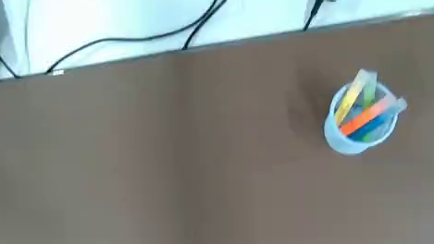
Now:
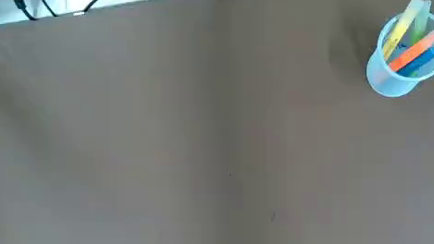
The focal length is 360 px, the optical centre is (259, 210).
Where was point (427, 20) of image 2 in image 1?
[375, 89]
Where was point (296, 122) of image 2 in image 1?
[258, 179]
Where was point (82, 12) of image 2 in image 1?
[44, 74]
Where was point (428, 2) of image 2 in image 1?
[375, 74]
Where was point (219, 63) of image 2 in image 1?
[181, 123]
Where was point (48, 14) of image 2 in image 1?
[10, 75]
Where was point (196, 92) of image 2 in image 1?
[159, 152]
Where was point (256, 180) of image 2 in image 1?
[220, 237]
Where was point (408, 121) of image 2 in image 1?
[365, 177]
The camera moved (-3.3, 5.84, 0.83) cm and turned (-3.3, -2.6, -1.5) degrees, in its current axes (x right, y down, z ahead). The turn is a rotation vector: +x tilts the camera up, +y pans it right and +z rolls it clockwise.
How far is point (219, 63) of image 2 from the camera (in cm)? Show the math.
Match in image 1: (181, 123)
Lens distortion: small
Corrected for the turn = (181, 123) rotated by (3.3, 2.6, 1.5) degrees = (199, 100)
Disparity in y = 100 - 63 = 37 px
Pixels from centre = 100 - 210 = -110 px
Depth = (focal length * move down - pixels from centre * move ahead) / disparity = (360 * 5.84 - (-110) * 0.83) / 37 = (2102.4 - (-91.3)) / 37 = 2193.7 / 37 = 59.3 cm
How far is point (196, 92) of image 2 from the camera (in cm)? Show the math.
Match in image 1: (159, 152)
Lens distortion: small
Corrected for the turn = (159, 152) rotated by (3.3, 2.6, 1.5) degrees = (177, 129)
Disparity in y = 129 - 92 = 37 px
Pixels from centre = 129 - 210 = -81 px
Depth = (focal length * move down - pixels from centre * move ahead) / disparity = (360 * 5.84 - (-81) * 0.83) / 37 = (2102.4 - (-67.23)) / 37 = 2169.63 / 37 = 58.6 cm
